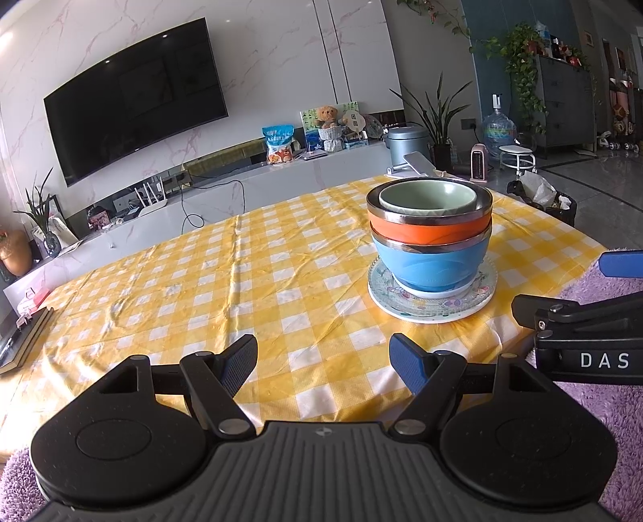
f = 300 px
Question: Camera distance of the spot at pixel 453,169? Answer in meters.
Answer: Somewhere near 1.91 m.

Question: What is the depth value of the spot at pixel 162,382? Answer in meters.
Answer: The camera is 0.09 m from the spot at pixel 162,382.

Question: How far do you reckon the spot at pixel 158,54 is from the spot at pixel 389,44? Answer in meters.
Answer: I'd say 1.53 m.

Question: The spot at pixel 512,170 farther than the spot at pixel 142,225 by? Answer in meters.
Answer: Close to 0.27 m.

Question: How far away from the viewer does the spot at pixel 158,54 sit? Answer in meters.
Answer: About 1.25 m.

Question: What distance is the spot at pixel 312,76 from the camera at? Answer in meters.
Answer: Roughly 1.65 m from the viewpoint.

